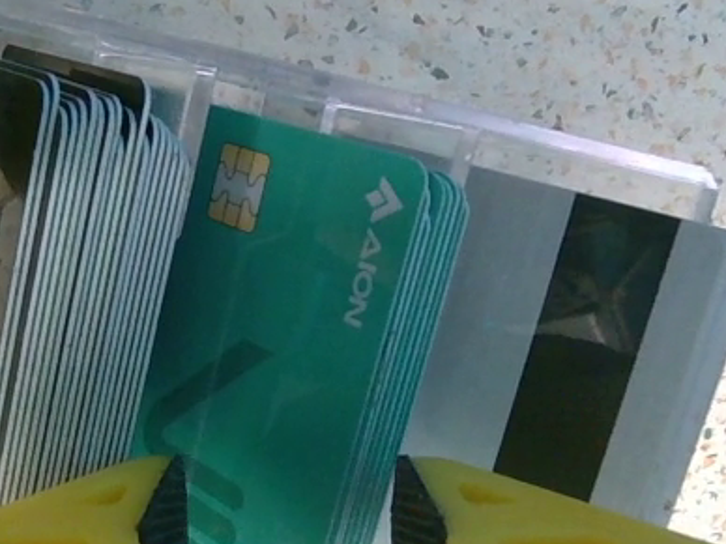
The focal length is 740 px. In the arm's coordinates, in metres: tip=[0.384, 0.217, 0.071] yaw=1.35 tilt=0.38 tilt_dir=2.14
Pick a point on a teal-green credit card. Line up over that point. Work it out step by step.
Teal-green credit card: at (290, 258)
Where the gripper would land: (290, 492)
Error right in the image ≈ 0.002 m
Error up in the image ≈ 0.029 m
Image right, in the arm's axes = (cos(yaw), sin(yaw)) = (cos(1.35), sin(1.35)) = (0.219, 0.976)
Image up, in the arm's axes = (-sin(yaw), cos(yaw)) = (-0.976, 0.219)
Move = error right × image right + error up × image up = 0.002 × (0.219, 0.976) + 0.029 × (-0.976, 0.219) = (-0.028, 0.008) m
Goal = tip + move = (0.384, 0.217) + (-0.028, 0.008) = (0.356, 0.225) m
Length of the move = √((-0.028)² + 0.008²) = 0.029 m
Already lined up (within 0.02 m)? 0.029 ≥ 0.02, so no
